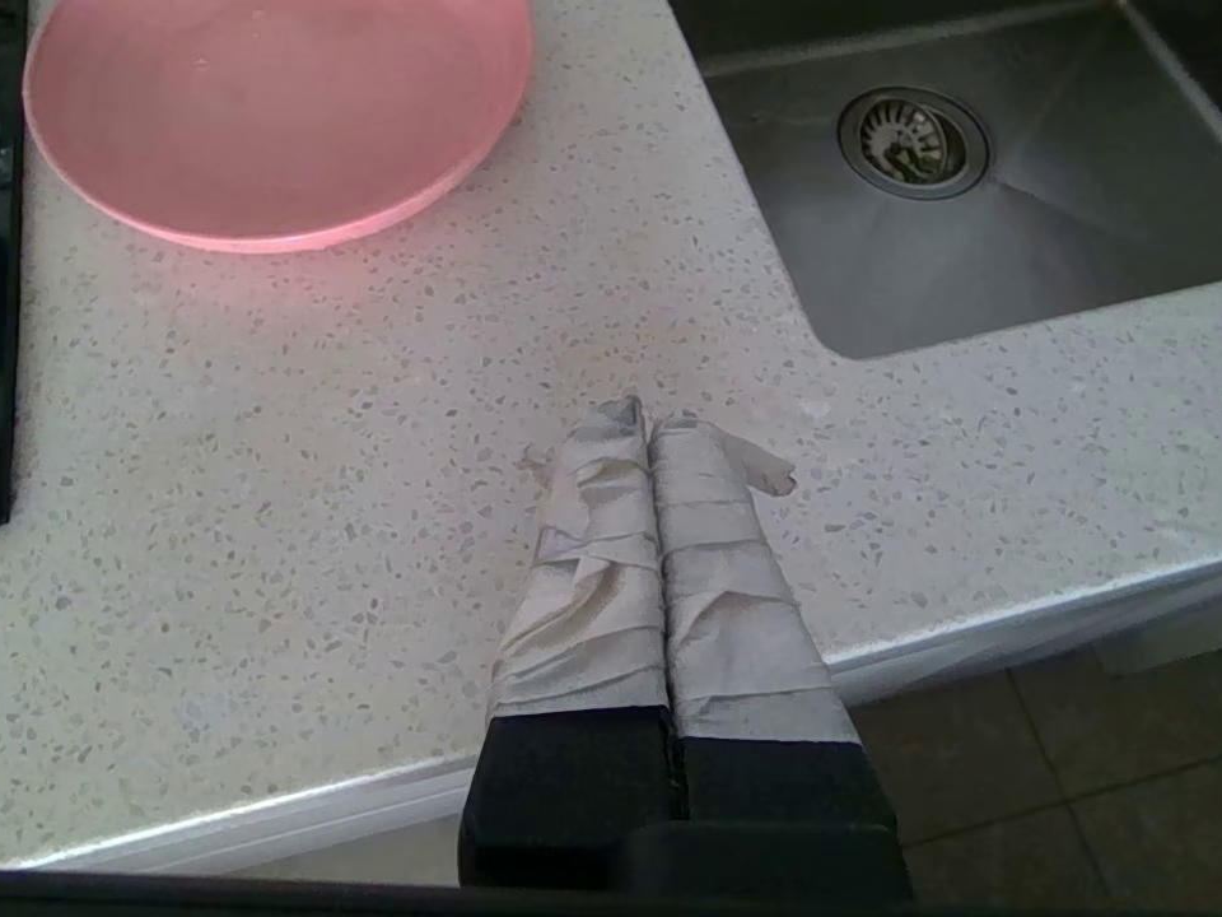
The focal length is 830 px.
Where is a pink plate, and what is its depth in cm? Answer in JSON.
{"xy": [259, 125], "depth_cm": 34.2}
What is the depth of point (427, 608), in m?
0.265
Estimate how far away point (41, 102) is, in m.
0.314
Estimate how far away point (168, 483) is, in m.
0.281
